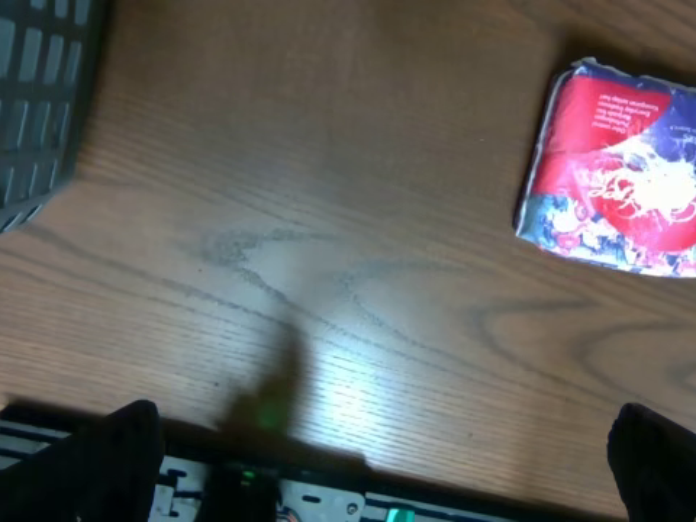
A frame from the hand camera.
The spot at [669, 437] and the spot at [303, 209]: how much farther off is the second one?
28.4 centimeters.
How far away does the spot at [598, 29] sit from the point where this was shot?
32.5 centimeters.
What's the camera depth reading for the spot at [587, 267]?
36.9 centimeters.
